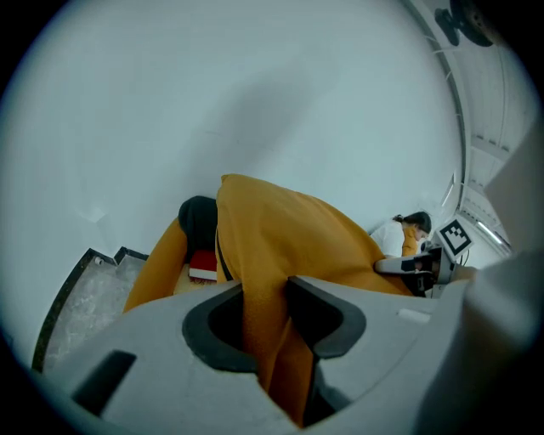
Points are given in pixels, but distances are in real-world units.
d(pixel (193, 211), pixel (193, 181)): 14cm
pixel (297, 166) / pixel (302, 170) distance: 3cm
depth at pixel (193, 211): 52cm
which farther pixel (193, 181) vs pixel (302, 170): pixel (302, 170)
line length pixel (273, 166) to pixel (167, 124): 48cm
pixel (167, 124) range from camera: 36cm
